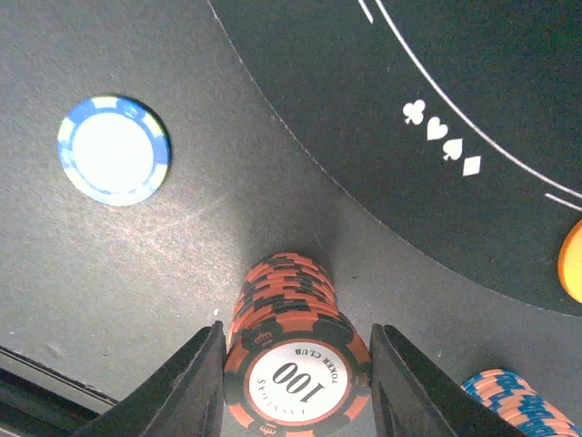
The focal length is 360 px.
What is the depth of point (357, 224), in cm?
14.7
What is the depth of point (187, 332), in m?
0.157
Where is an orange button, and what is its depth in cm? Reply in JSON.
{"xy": [570, 254], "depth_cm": 15.0}
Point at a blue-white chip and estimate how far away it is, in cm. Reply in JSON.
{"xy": [114, 147], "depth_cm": 13.1}
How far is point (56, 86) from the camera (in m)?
0.126
